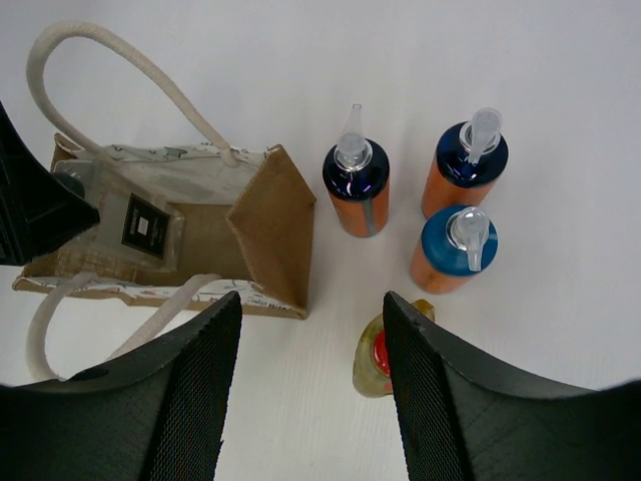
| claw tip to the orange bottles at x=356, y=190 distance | 17.7 centimeters |
